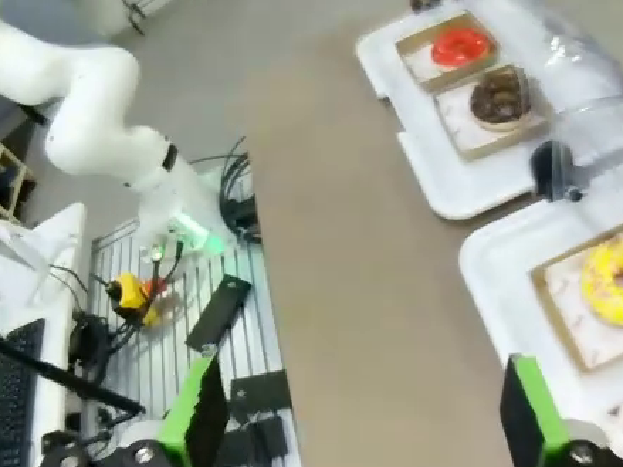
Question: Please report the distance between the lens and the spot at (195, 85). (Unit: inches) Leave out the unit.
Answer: 112.9

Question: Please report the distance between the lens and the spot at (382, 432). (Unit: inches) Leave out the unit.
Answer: 20.6

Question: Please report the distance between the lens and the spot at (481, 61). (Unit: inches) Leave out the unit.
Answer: 28.4

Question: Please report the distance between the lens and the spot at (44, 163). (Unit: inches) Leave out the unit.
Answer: 130.3

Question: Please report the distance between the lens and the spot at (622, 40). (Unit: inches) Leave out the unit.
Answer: 70.3

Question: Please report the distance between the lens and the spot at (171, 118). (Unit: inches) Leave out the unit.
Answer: 110.1

